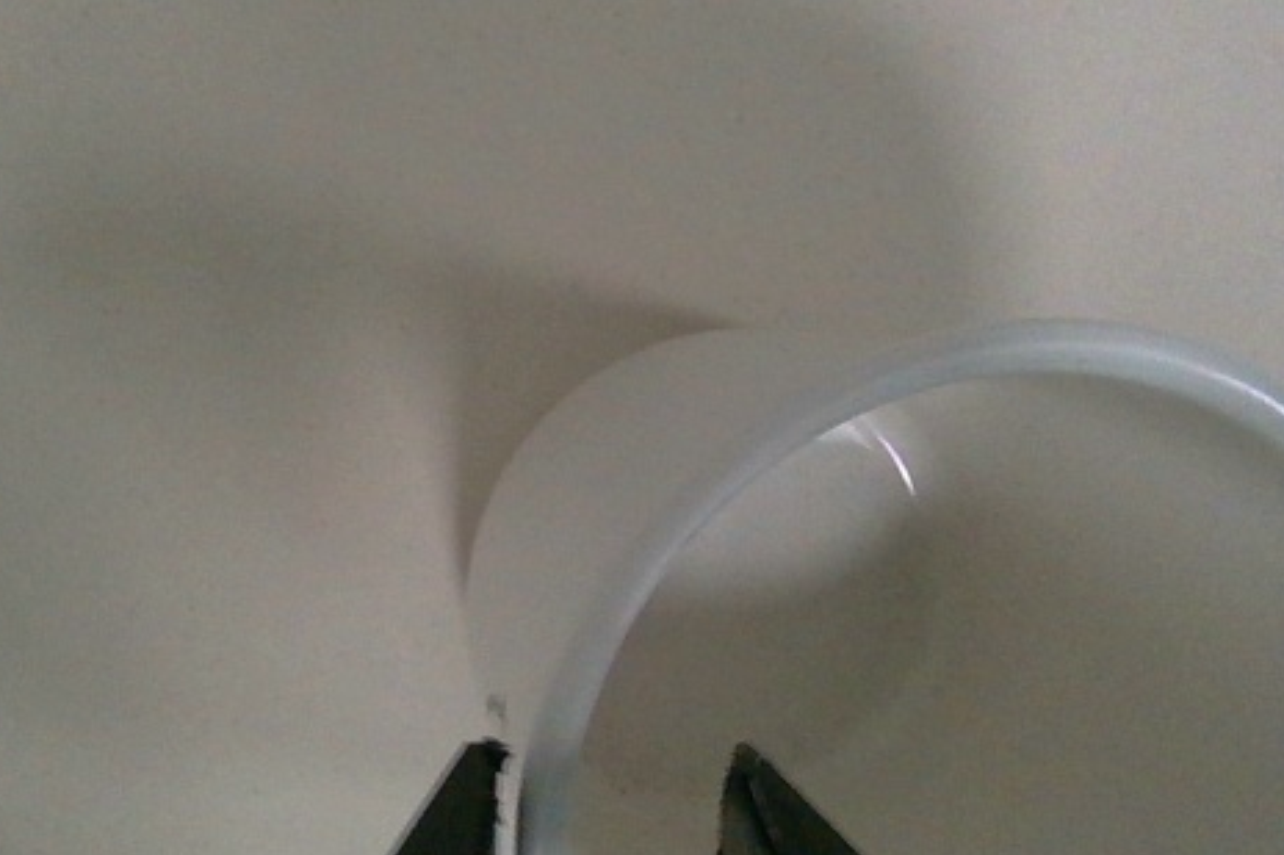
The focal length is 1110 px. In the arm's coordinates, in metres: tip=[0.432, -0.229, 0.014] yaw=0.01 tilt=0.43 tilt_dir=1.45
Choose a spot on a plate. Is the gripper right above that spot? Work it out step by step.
Plate: pixel (20, 239)
Where the gripper would land: (585, 732)
Offset right in the image ≈ -0.074 m
Offset up in the image ≈ 0.052 m
Image right, in the arm's axes = (cos(yaw), sin(yaw)) = (cos(0.01), sin(0.01)) = (1.000, 0.010)
Image up, in the arm's axes = (-sin(yaw), cos(yaw)) = (-0.010, 1.000)
Move = offset right · image right + offset up · image up = -0.074 · (1.000, 0.010) + 0.052 · (-0.010, 1.000) = (-0.075, 0.051) m
Target = tip + move = (0.432, -0.229) + (-0.075, 0.051) = (0.357, -0.178) m
Distance to move = √((-0.075)² + 0.051²) = 0.091 m
Lined up (within 0.02 m)? 0.091 ≥ 0.02, so no
